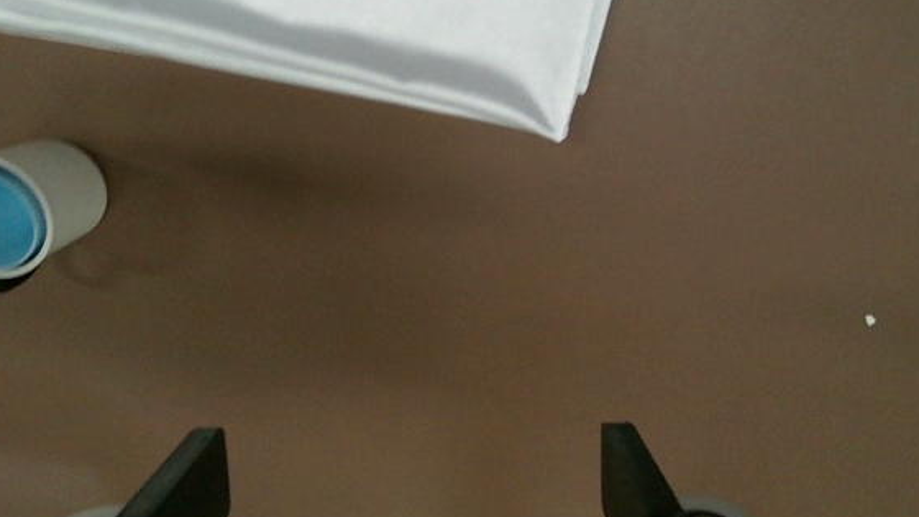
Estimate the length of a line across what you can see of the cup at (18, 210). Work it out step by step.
True size ≈ 9.5 cm
Edge pixels: (6, 148), (30, 273)
Size in the image = √((30 - 6)² + (273 - 148)²) = 127 px
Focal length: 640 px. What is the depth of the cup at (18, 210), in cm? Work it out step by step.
Distance = focal length · true size / size in the image = 640 · 9.5 / 127 = 47.9 cm
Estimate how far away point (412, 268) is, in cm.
55.4
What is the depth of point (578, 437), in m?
0.60
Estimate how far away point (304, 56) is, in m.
0.50
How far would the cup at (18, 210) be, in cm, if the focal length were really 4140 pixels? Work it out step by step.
Distance = focal length · true size / size in the image = 4140 · 9.5 / 127 = 309.7 cm
